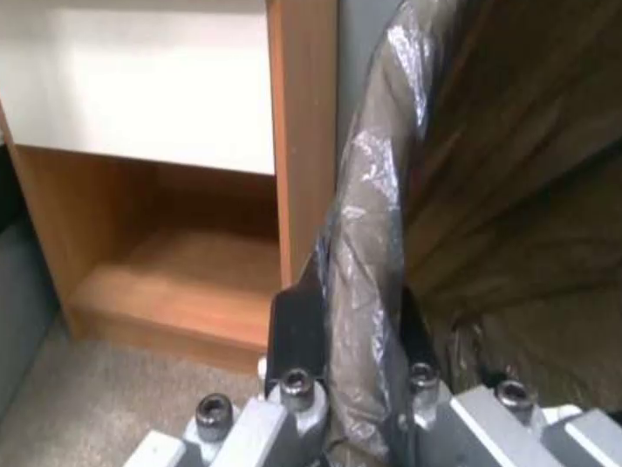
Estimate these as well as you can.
Point (321,121) appears at a camera distance of 0.636 m.
The real-world distance between point (76,184) and point (252,347) is approximately 0.337 m.
In terms of distance to the camera, between point (76,184) and point (75,144) the larger belongs to point (76,184).
The camera is separated from point (252,347) by 0.611 m.
The camera sees point (71,190) at a depth of 0.649 m.
Point (112,284) is at a depth of 0.686 m.
Looking through the camera, point (163,343) is about 0.658 m away.
The actual distance between point (75,144) and point (112,284) is close to 0.221 m.
